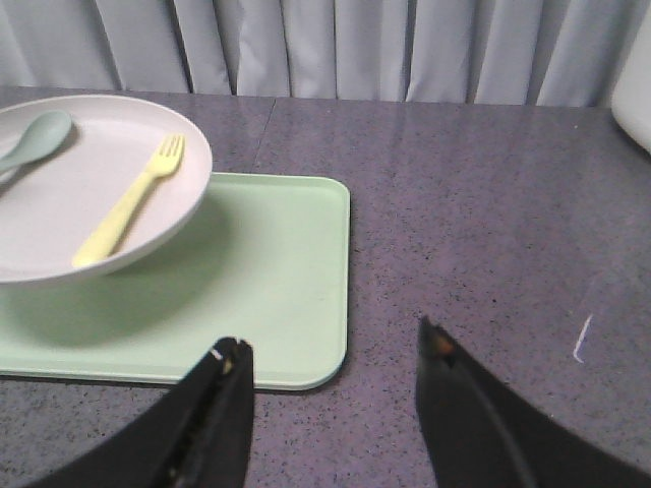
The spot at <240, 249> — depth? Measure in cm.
45.2 centimeters.
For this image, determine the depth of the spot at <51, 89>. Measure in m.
0.751 meters.
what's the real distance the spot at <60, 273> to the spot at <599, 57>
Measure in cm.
69.4 centimeters.
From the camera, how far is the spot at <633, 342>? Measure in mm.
375 millimeters.
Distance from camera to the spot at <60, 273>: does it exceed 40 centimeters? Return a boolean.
False
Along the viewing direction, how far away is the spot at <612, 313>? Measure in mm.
398 millimeters.
